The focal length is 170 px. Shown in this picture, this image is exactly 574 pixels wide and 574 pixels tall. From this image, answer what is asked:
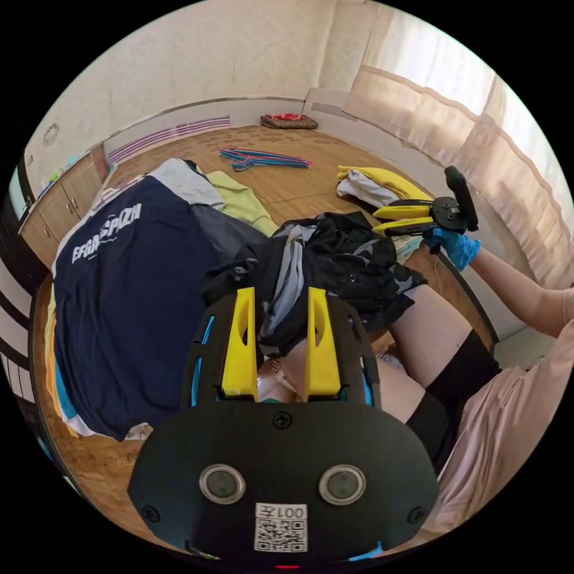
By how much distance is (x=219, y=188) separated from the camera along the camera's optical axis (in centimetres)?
42.6

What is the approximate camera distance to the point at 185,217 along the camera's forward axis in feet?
1.05

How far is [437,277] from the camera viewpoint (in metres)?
1.20

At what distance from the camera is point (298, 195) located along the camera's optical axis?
1.662 ft

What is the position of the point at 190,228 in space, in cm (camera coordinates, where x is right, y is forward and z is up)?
(-21.6, 31.3, 13.6)

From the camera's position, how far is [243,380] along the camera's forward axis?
6.3 centimetres

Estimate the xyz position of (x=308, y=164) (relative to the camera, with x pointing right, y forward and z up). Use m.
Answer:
(0.085, 0.657, 0.598)

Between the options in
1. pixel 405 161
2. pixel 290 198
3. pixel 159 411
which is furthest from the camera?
pixel 405 161

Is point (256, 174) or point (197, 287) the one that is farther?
point (256, 174)

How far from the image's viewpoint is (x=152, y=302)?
0.23 metres

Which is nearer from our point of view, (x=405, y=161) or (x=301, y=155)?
(x=301, y=155)

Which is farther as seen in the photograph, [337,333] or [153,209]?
[153,209]

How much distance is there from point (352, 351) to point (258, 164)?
32.31 inches

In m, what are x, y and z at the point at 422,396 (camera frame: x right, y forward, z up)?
(0.216, 0.191, -0.171)

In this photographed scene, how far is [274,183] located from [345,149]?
1017 mm

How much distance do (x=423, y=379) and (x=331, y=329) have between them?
0.31 meters

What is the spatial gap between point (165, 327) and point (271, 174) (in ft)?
2.14

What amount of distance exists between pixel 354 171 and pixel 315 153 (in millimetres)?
599

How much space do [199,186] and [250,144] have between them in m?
0.80

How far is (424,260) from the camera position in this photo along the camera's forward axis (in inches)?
49.91

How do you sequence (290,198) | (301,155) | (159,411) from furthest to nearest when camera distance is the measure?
(301,155) → (290,198) → (159,411)

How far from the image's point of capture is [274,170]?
1.989 ft

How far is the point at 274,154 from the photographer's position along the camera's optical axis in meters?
0.66
